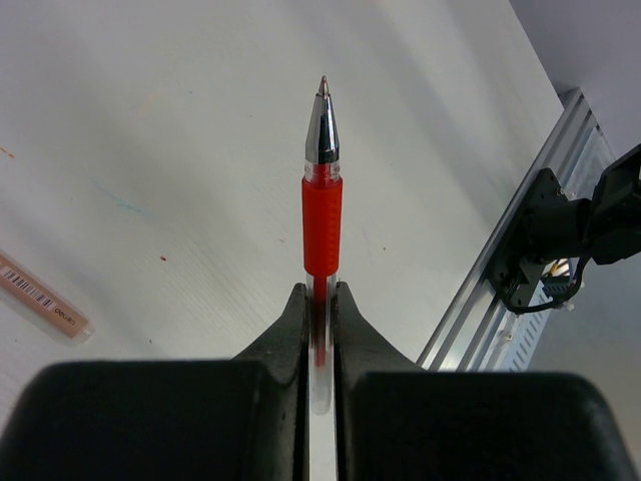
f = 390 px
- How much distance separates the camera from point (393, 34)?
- Maybe 384 mm.
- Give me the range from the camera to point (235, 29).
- Estimated at 287 mm.
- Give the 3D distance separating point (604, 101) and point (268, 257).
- The distance is about 615 mm.
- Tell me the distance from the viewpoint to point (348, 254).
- I'd estimate 315 mm.
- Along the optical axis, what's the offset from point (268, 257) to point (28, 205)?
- Around -73 mm, I think.
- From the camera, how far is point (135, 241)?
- I'd say 230 mm.
